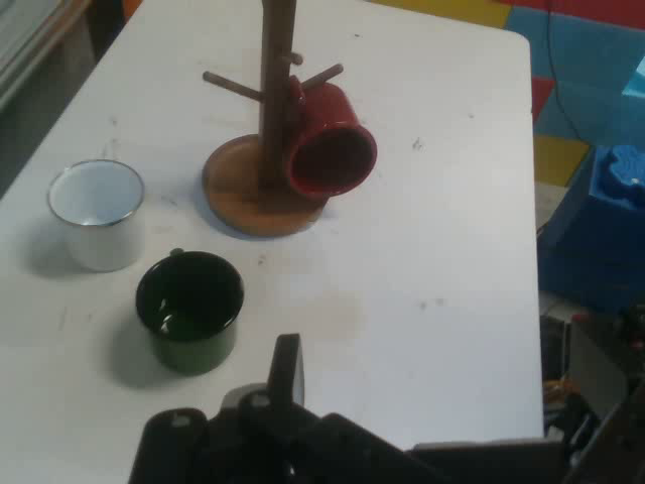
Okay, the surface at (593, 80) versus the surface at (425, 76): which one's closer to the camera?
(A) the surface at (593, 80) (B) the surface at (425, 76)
B
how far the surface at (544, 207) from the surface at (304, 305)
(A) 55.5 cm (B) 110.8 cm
B
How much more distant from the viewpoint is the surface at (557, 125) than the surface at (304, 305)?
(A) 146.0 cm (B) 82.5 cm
B
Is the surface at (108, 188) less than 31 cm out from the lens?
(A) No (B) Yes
A
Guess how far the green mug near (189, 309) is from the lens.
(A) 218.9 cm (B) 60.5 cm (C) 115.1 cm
B
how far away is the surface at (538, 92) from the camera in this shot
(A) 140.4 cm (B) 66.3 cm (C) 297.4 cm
A
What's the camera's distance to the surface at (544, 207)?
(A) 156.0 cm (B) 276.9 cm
A
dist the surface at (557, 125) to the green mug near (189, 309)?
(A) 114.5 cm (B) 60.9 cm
A
